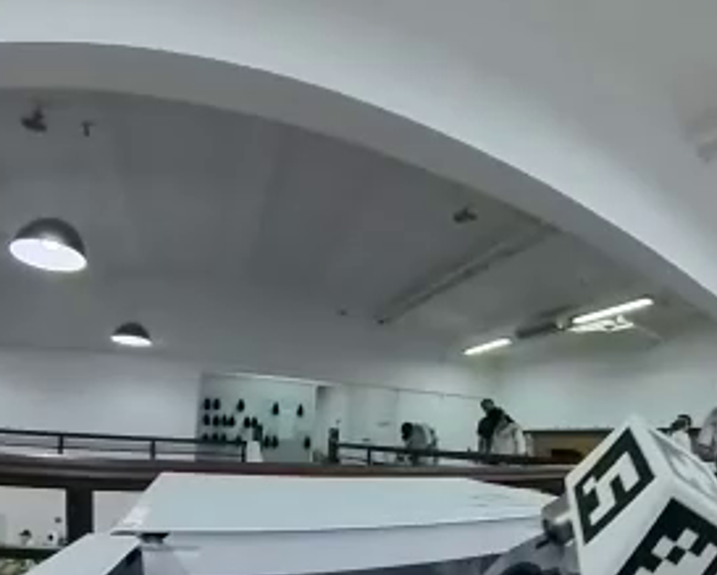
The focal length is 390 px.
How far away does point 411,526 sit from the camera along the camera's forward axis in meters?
0.24

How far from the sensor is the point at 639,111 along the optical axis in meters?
2.29

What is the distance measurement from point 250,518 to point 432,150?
1.44 metres

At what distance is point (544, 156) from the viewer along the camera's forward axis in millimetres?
1622

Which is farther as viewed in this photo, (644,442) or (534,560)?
(534,560)

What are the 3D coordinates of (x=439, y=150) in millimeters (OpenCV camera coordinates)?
(282, -505, 1472)

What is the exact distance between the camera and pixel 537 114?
5.620 ft

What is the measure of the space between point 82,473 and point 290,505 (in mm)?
745

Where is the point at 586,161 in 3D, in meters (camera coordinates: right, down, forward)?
(1.049, -0.661, 1.772)

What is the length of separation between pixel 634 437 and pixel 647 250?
215.5 centimetres

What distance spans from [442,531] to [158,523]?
0.19m

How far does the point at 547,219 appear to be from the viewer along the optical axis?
5.748 feet

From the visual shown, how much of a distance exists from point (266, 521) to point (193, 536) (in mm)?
55

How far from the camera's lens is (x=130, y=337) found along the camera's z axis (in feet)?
16.11

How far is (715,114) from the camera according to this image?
2465 mm

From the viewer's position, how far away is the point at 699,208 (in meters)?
2.32

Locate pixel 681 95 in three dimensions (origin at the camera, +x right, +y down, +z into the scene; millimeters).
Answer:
(2282, -1634, 2467)

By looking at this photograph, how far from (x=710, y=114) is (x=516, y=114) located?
7.560ft

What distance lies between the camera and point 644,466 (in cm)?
13.9
